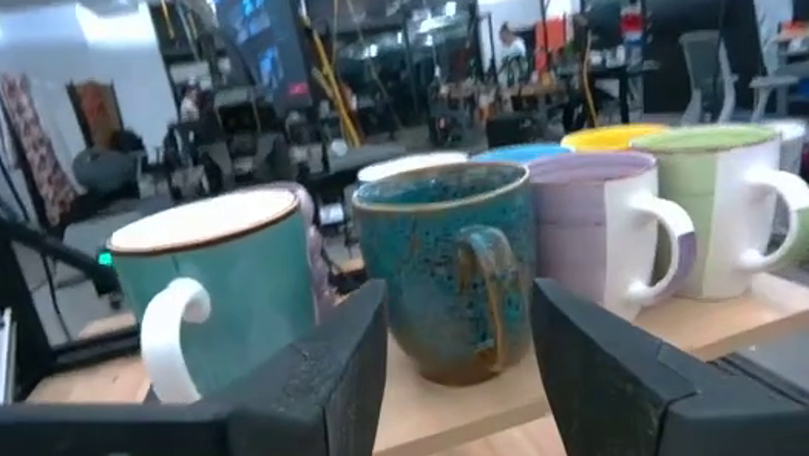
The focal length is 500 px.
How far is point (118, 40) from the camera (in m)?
3.788
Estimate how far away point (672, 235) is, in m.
0.260
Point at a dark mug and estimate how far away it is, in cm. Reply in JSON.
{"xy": [443, 215], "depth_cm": 23.4}
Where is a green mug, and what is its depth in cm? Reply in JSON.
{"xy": [210, 257], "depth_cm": 22.1}
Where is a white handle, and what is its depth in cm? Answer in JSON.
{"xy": [179, 303], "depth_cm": 20.4}
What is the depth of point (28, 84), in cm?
346.9
